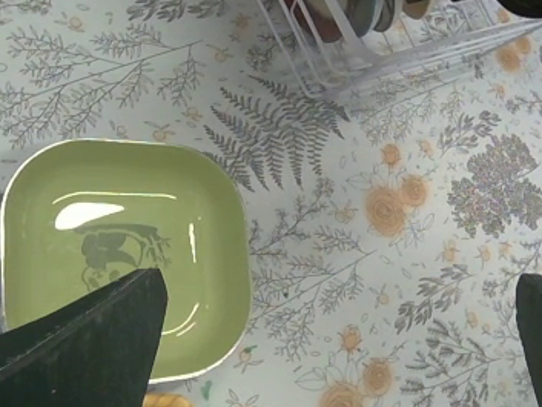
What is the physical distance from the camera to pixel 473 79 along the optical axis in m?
0.624

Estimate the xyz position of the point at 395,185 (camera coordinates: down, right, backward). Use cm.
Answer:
(-1.7, 11.3, -53.5)

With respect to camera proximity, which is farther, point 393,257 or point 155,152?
point 393,257

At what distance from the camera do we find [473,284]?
544mm

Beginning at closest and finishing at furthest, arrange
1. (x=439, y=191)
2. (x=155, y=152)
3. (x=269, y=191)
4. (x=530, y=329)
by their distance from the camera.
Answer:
(x=530, y=329)
(x=155, y=152)
(x=269, y=191)
(x=439, y=191)

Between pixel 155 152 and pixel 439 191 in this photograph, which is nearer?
pixel 155 152

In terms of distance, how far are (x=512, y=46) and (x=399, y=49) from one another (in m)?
0.180

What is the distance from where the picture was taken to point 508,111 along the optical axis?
25.03 inches

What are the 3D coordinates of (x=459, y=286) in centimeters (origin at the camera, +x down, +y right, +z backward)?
(7.6, 17.3, -53.6)

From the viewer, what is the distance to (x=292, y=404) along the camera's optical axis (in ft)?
1.423

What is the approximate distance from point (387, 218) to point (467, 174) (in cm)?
11.9

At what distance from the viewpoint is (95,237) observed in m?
0.392

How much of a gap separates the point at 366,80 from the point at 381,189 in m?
0.103

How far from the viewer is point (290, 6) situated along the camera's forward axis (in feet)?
1.654

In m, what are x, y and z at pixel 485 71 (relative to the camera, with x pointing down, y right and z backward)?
(-0.144, 0.234, -0.636)

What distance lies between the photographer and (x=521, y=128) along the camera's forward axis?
0.638 meters

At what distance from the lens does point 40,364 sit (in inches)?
3.70

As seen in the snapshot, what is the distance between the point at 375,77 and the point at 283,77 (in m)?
0.096

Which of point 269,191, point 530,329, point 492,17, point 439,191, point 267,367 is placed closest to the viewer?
point 530,329

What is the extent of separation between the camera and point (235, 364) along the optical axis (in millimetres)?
424

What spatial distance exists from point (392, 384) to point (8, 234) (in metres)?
0.301

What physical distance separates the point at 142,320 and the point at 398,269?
39.7 centimetres

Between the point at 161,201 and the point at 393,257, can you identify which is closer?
the point at 161,201
